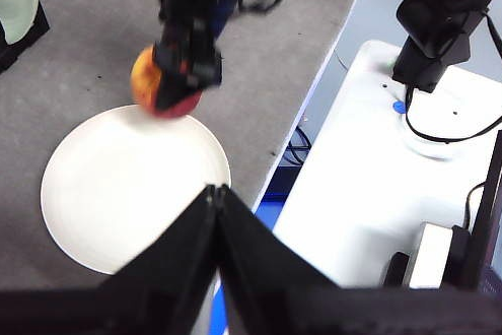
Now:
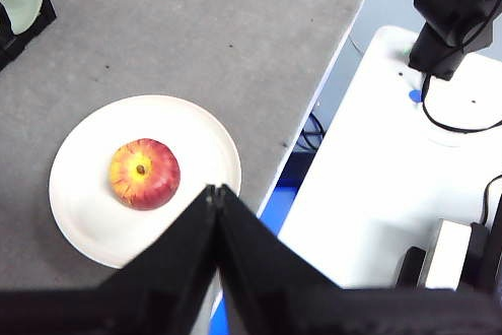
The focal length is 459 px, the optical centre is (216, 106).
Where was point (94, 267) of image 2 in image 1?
[86, 273]
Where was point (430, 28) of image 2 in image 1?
[412, 42]
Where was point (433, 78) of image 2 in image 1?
[416, 90]
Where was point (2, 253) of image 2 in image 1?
out of view
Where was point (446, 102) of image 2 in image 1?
[428, 112]
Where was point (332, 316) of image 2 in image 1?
on the gripper
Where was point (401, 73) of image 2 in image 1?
[385, 85]
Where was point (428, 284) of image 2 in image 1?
[412, 285]
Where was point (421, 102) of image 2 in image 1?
[404, 113]
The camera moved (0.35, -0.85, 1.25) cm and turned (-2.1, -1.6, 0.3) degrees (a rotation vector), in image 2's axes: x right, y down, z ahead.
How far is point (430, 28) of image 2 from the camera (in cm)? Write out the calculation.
In image 1: (412, 42)
Lens distortion: small
Without the rotation = (412, 42) rotated by (2.1, 1.6, -0.3) degrees = (428, 23)
Disparity in y = 23 - 28 = -5 px, too small to triangulate
Estimated depth ~ 53.8 cm
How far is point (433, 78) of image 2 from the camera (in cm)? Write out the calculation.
In image 1: (416, 90)
Lens distortion: small
Without the rotation = (416, 90) rotated by (2.1, 1.6, -0.3) degrees = (432, 72)
Disparity in y = 72 - 78 = -6 px, too small to triangulate
Estimated depth ~ 58.8 cm
